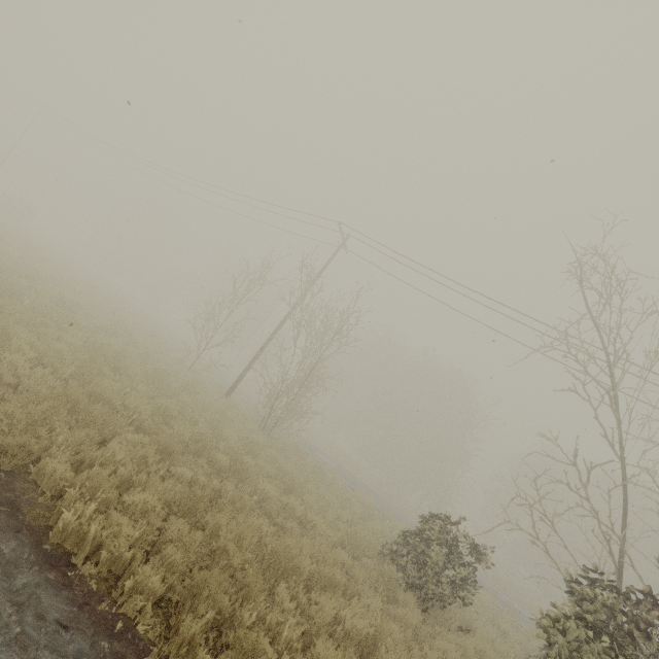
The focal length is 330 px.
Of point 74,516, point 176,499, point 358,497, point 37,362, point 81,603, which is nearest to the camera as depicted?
point 81,603

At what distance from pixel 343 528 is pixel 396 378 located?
3237 centimetres

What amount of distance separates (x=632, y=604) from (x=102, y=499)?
27.7 feet

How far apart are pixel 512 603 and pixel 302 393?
54.3 feet

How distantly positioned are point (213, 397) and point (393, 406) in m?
28.2

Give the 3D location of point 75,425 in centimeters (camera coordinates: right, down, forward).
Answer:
(-438, 166, 568)

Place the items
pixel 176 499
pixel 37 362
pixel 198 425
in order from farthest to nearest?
pixel 198 425
pixel 37 362
pixel 176 499

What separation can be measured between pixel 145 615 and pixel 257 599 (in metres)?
1.35

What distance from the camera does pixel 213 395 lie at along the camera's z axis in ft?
57.6

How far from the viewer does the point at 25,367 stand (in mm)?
6047

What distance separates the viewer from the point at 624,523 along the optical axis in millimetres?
7664

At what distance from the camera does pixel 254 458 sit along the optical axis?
11008mm

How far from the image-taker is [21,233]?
1032 inches

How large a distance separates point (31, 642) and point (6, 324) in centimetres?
635

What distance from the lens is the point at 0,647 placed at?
2.63 meters

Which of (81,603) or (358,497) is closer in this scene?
(81,603)

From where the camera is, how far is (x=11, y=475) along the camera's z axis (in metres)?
4.17

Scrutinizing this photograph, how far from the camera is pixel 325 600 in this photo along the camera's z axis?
5.27 meters

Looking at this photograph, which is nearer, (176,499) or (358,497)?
(176,499)

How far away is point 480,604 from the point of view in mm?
12531

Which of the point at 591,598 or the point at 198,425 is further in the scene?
the point at 198,425
